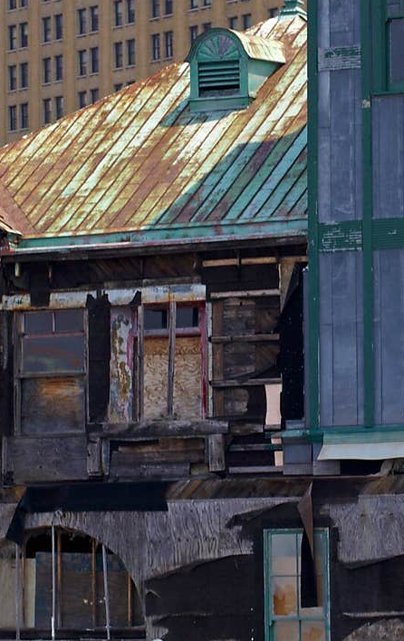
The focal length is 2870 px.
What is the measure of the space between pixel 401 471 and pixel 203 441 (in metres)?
3.84

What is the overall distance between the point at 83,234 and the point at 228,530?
242 inches

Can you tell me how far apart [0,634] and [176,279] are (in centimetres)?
647

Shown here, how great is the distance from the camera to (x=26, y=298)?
158 feet

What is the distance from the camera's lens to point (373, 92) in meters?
44.8

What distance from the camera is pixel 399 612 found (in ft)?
142

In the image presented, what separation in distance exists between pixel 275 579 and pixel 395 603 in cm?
213

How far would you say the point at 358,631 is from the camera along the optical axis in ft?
143

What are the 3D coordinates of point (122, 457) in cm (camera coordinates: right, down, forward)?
(-130, 224, 4719)

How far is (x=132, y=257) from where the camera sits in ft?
156

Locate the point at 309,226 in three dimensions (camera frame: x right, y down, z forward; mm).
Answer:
(1694, -1487, 45274)

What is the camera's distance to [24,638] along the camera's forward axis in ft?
154

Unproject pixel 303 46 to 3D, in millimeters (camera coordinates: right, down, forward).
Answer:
(1824, -4898, 51336)

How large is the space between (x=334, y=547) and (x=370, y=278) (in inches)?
166

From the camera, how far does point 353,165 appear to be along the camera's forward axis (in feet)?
148

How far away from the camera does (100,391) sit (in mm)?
47471

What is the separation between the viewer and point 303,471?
148 feet

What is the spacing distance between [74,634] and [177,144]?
926 centimetres
